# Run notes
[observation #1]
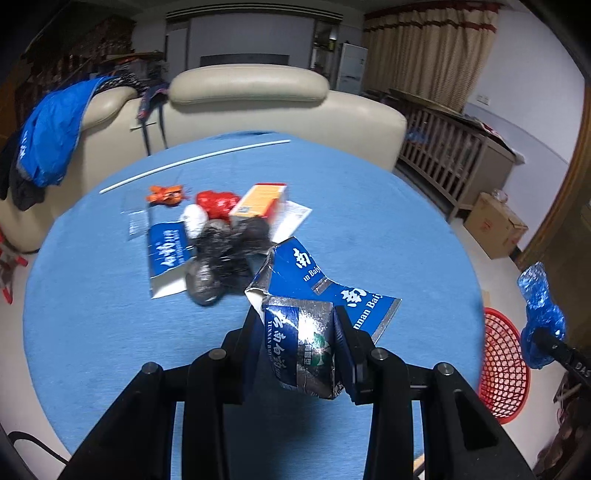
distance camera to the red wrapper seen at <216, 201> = 29 centimetres.
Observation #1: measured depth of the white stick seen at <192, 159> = 50 centimetres.
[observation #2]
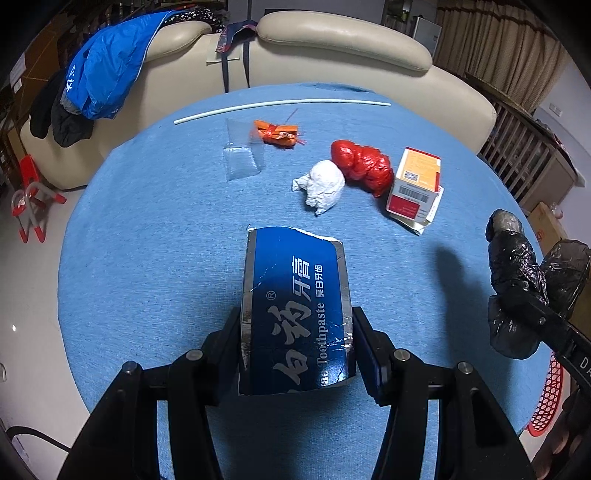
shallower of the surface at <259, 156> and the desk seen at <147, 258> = The desk seen at <147, 258>.
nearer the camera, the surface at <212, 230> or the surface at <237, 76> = The surface at <212, 230>.
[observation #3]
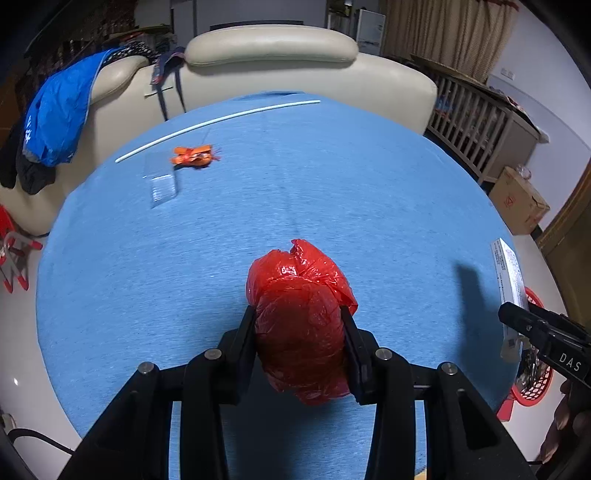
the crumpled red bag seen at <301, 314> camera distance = 9 centimetres.
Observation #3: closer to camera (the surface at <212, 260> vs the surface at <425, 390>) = The surface at <425, 390>.
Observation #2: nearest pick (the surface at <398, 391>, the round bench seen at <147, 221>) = The surface at <398, 391>.
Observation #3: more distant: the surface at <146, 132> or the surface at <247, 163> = The surface at <146, 132>.
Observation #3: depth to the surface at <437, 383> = 6 centimetres.
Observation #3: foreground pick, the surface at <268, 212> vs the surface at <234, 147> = The surface at <268, 212>.
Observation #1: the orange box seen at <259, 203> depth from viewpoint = 27 centimetres.
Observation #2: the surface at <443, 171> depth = 33 centimetres.
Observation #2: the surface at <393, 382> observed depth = 7 centimetres.
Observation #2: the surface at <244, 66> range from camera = 50 centimetres.
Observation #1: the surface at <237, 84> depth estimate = 53 centimetres.
